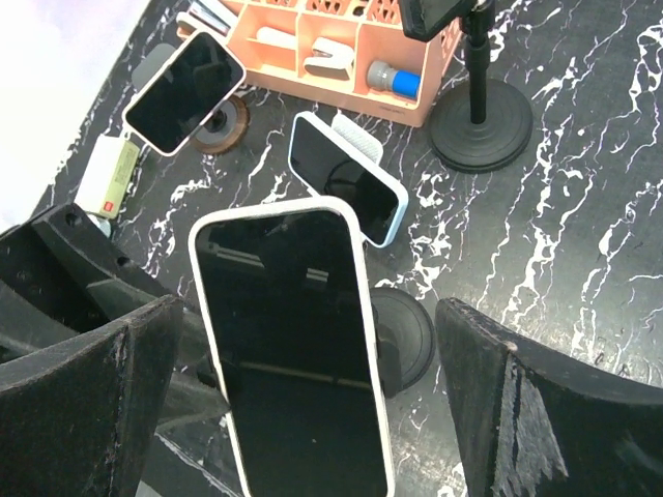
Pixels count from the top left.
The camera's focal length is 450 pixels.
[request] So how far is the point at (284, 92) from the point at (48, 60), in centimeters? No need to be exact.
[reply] 40 cm
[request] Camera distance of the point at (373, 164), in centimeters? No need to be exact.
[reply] 41 cm
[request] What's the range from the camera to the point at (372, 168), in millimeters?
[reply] 409 mm
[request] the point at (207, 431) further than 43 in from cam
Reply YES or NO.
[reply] NO
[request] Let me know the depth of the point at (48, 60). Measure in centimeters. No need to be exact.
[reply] 70 cm
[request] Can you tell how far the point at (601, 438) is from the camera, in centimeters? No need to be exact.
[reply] 6 cm
